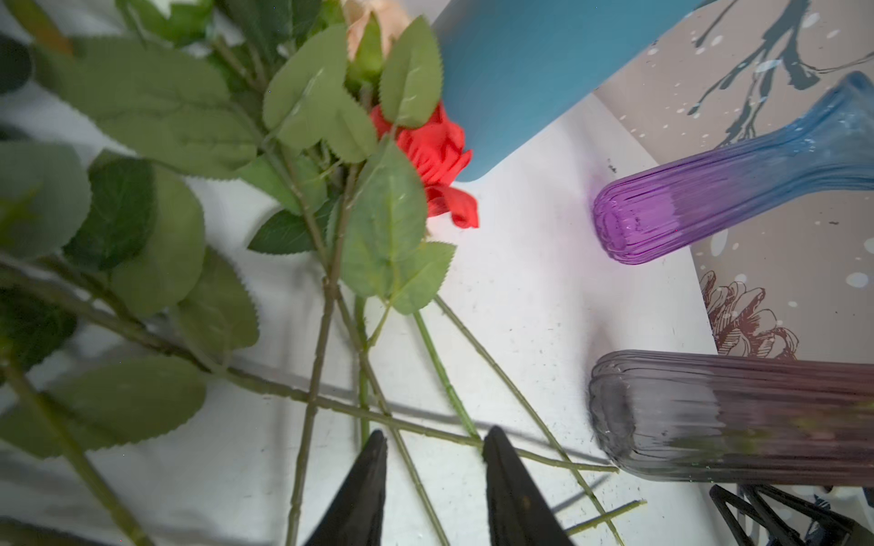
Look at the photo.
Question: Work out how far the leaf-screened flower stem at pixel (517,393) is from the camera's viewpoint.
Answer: 0.229 metres.

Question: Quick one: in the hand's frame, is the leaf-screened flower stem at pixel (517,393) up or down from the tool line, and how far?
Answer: Down 0.094 metres.

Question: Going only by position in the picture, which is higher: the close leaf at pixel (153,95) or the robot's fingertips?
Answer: The close leaf at pixel (153,95).

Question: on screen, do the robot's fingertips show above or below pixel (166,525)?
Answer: Above.

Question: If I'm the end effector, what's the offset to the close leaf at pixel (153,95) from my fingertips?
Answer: Left 0.109 metres, up 0.090 metres, forward 0.075 metres.

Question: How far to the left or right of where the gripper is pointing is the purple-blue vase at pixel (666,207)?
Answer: Right 0.261 metres.

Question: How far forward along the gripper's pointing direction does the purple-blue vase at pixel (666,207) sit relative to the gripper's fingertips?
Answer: 0.268 metres.

